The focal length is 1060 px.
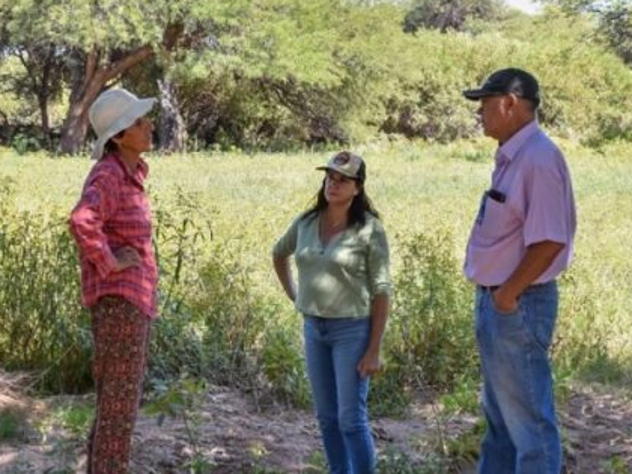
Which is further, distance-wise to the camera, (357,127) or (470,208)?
(357,127)

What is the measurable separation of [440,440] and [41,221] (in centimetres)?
325

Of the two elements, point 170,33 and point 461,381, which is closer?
point 461,381

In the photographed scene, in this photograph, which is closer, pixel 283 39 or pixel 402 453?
pixel 402 453

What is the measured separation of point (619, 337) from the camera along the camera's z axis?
8040mm

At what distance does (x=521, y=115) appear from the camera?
384 centimetres

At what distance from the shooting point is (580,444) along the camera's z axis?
6088 millimetres

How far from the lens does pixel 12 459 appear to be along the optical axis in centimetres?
496

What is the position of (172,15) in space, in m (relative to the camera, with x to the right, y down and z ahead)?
(-3.85, -5.93, 28.39)

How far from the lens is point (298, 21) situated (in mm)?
30871

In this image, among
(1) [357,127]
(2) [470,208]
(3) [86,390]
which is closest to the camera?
(3) [86,390]

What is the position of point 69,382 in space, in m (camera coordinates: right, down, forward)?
(-1.52, 0.90, 6.55)

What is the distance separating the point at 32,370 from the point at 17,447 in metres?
1.26

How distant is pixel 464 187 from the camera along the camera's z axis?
18.1 m

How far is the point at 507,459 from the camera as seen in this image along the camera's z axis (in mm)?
4173

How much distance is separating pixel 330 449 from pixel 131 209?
57.6 inches

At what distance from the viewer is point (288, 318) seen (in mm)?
7449

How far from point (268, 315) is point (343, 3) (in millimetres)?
27303

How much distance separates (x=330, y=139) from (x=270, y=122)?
227 centimetres

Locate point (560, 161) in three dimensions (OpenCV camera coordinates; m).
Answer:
(0.86, -0.26, 3.73)

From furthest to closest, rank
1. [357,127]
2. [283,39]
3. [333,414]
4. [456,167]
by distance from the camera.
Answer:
[357,127] > [283,39] > [456,167] > [333,414]

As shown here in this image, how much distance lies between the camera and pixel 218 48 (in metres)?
29.5

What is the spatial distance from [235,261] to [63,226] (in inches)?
46.8
